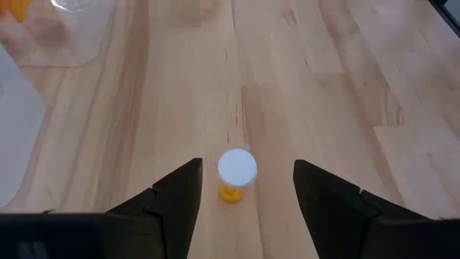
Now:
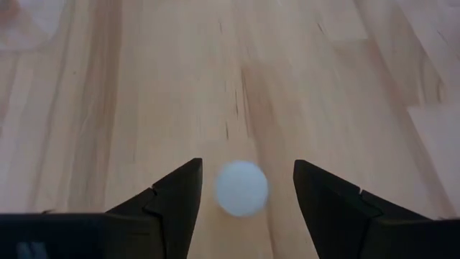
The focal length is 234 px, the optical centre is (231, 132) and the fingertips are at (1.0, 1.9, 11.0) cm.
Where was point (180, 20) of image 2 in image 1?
[194, 49]
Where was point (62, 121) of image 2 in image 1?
[96, 124]
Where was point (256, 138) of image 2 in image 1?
[251, 143]
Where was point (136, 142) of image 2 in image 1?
[155, 143]
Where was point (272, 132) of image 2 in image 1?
[264, 139]
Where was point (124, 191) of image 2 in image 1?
[143, 183]
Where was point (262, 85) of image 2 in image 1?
[258, 103]
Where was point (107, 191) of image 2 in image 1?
[129, 184]
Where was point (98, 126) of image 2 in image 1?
[124, 128]
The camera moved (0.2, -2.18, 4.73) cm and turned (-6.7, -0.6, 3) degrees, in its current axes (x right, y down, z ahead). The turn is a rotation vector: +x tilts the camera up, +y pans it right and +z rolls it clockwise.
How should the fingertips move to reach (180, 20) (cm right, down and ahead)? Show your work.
Same point in image 1: (194, 49)
Lens distortion: small, but the parallax is too slight for a reliable depth
Depth by eye: about 23.7 cm
Right of the camera = (x - centre x) * depth / focal length = (180 - 231) * 23.7 / 234 = -5.2 cm
Down from the camera = (y - centre y) * depth / focal length = (20 - 132) * 23.7 / 234 = -11.3 cm
Offset = (right, down, depth) - fingertips = (-5.2, -11.3, 23.7) - (1.0, 1.9, 11.0) = (-6.2, -13.2, 12.7) cm
Between the fingers? no
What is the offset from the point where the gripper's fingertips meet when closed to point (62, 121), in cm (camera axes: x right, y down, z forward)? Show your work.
Same point in image 1: (96, 124)
Lens distortion: small
With the camera's turn undone = (96, 124) rotated by (6.7, 0.6, -3) degrees = (97, 104)
Parallax in x = 97 - 62 = 35 px
Pixels from centre = 97 - 231 = -134 px
Depth = (focal length * move right - pixels from centre * move ahead) / parallax = (234 * 0.2 - (-134) * 4.73) / 35 = (46.8 - (-633.82)) / 35 = 680.62 / 35 = 19.4 cm
Right of the camera: about -14.2 cm
Down from the camera: about -0.9 cm
Offset = (right, down, depth) - fingertips = (-14.2, -0.9, 19.4) - (1.0, 1.9, 11.0) = (-15.2, -2.8, 8.4) cm
Between the fingers? no
